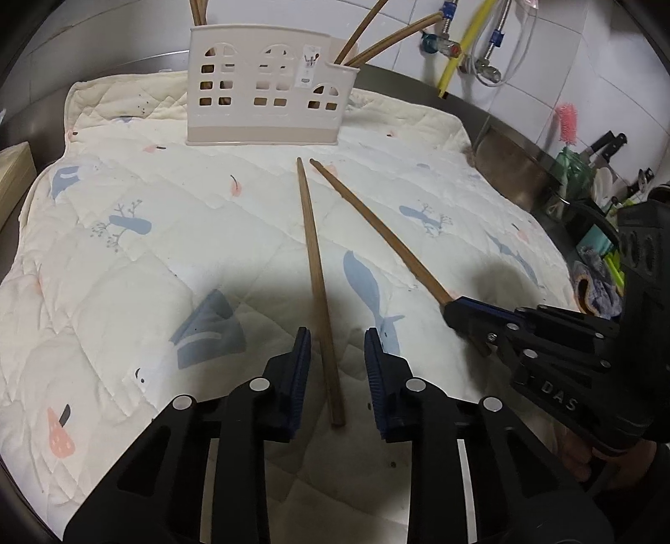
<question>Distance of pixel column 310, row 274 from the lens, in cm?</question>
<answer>Approx. 15.7 centimetres.</answer>
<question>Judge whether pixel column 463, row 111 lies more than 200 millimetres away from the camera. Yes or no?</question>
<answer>Yes.</answer>
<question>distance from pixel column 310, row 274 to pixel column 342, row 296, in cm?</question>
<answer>Approx. 2.4 centimetres.</answer>
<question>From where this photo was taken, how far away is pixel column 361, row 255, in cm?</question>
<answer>Approx. 17.9 centimetres.</answer>
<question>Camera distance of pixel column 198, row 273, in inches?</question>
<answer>Approx. 5.4 inches.</answer>
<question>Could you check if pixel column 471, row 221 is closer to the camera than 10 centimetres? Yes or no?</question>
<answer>No.</answer>
